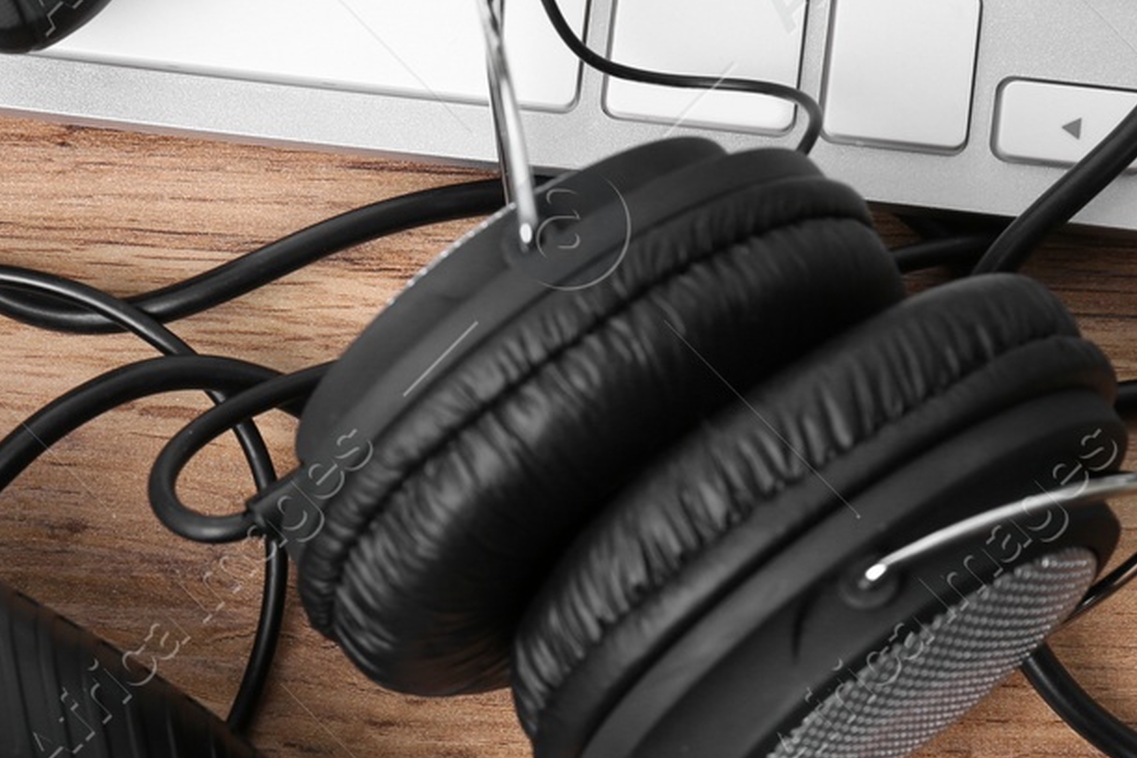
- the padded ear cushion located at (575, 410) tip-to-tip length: 2.6 in
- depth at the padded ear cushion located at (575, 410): 9.9 in
